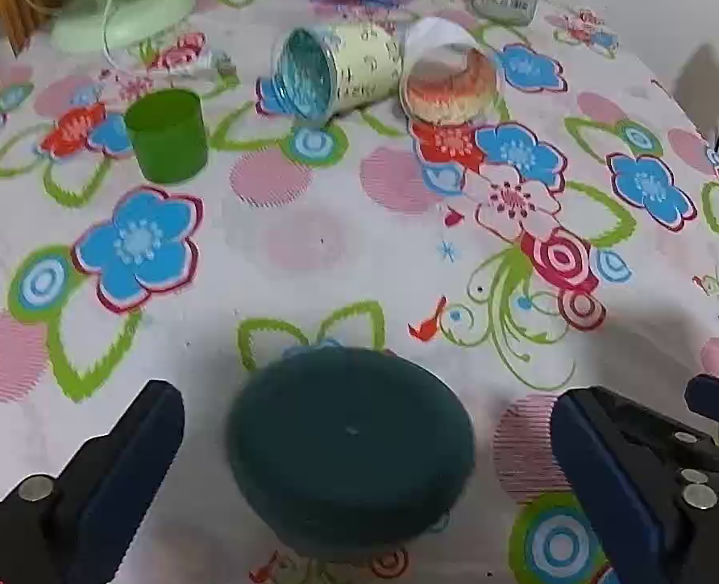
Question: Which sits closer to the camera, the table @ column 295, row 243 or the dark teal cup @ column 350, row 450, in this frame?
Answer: dark teal cup

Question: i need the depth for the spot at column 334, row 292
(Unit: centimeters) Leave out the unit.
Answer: 26.8

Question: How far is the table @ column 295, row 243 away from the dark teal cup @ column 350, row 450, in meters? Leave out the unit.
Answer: 0.186

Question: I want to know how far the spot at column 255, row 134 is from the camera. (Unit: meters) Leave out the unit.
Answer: 0.339

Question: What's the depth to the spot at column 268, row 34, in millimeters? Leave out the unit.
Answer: 428

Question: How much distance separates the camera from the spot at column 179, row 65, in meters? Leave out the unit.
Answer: 0.392

